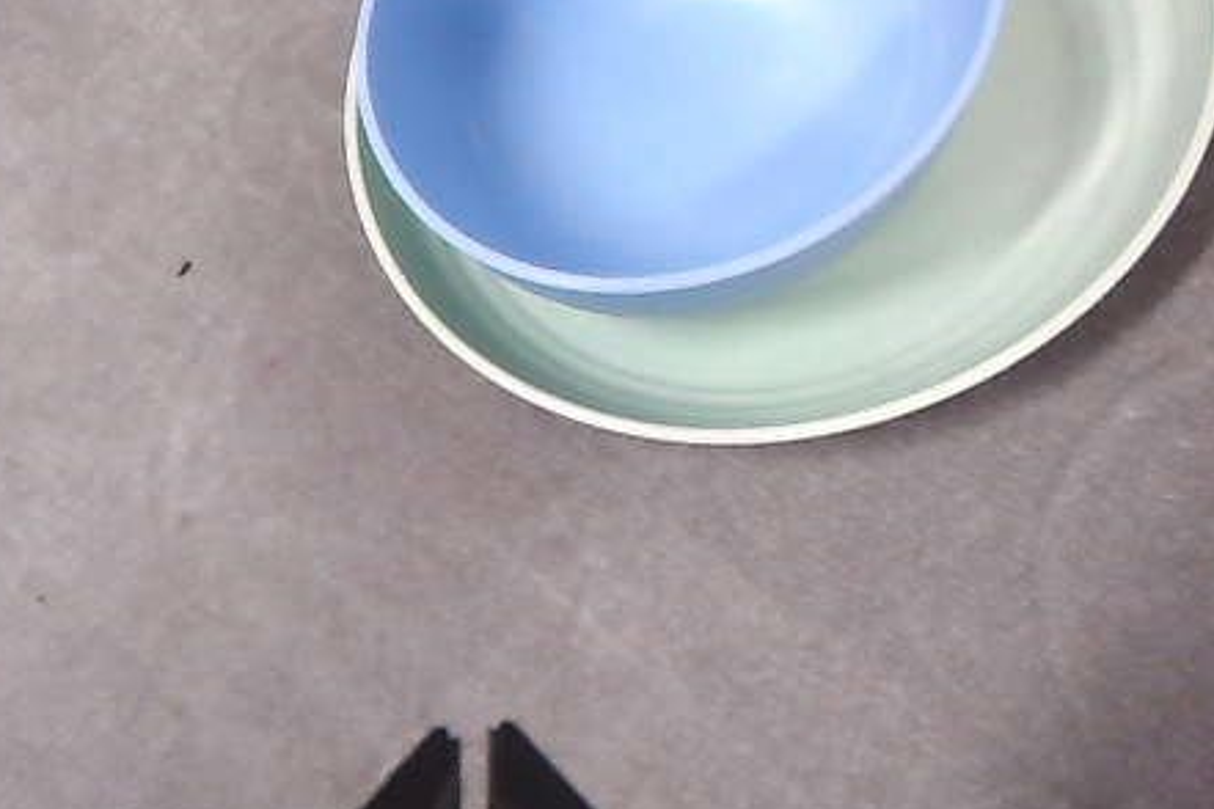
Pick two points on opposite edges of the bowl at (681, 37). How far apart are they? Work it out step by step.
Real size ~ 13.1 cm
Edge pixels: (359, 61), (984, 61)
Apparent size = 984 - 359 = 625 px
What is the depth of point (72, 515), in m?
0.332
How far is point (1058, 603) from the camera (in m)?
0.255
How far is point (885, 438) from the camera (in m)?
0.277
